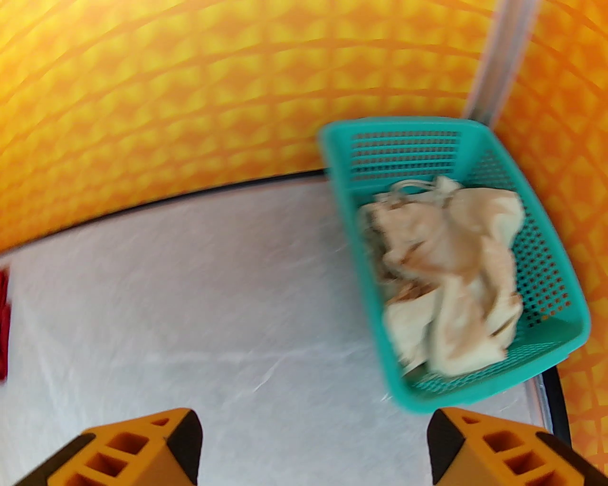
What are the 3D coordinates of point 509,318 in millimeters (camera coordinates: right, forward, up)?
(212, 277, -62)

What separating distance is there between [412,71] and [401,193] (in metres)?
0.179

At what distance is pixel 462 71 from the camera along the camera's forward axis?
0.348m

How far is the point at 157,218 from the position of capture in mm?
439

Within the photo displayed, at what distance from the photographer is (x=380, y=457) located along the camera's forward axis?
0.286m

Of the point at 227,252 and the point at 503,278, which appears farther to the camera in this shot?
the point at 227,252

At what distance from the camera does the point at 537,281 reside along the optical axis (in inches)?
12.58

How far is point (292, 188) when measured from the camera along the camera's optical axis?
18.24 inches

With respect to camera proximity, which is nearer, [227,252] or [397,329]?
[397,329]

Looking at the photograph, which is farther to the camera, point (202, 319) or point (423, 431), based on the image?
point (202, 319)

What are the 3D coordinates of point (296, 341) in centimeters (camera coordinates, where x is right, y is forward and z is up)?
(-1.1, 35.5, -9.3)

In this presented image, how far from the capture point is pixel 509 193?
1.114 feet

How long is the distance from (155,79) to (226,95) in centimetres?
9.5

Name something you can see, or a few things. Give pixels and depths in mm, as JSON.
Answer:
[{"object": "cream shorts", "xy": [446, 280], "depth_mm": 257}, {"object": "teal basket", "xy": [403, 124], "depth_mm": 377}]

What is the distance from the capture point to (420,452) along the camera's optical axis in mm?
285

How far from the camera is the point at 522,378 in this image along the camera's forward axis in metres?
0.229

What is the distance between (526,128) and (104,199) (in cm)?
65.2

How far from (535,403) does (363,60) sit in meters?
0.495
